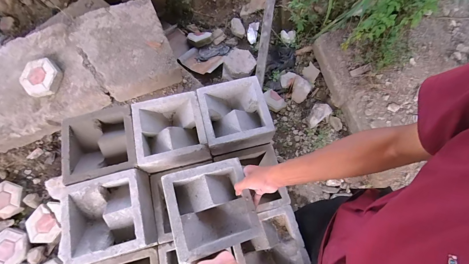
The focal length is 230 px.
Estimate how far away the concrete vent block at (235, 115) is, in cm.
74.1
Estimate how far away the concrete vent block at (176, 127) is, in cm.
71.6
